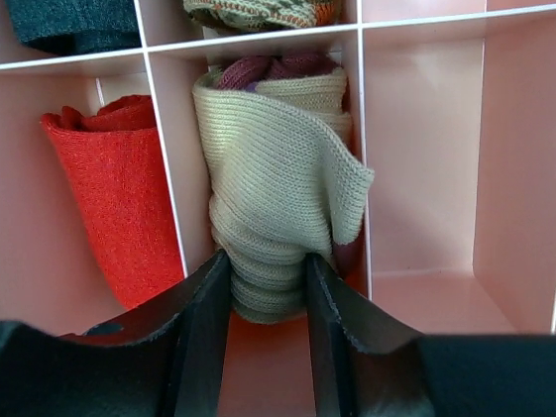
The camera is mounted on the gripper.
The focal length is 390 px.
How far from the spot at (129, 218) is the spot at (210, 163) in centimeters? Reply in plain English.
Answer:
Between the spot at (210, 163) and the spot at (129, 218), the distance is 3.4 centimetres.
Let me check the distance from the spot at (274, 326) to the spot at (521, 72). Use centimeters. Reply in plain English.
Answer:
The spot at (274, 326) and the spot at (521, 72) sit about 13.4 centimetres from each other.
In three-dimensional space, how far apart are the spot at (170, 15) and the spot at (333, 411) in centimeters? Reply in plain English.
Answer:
The estimated distance from the spot at (333, 411) to the spot at (170, 15) is 12.0 centimetres.
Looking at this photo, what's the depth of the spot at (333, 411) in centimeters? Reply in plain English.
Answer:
Looking through the camera, the spot at (333, 411) is about 7.2 centimetres away.
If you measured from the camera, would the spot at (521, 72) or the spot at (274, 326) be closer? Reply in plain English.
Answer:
Between the spot at (521, 72) and the spot at (274, 326), the one that comes first in depth is the spot at (521, 72).
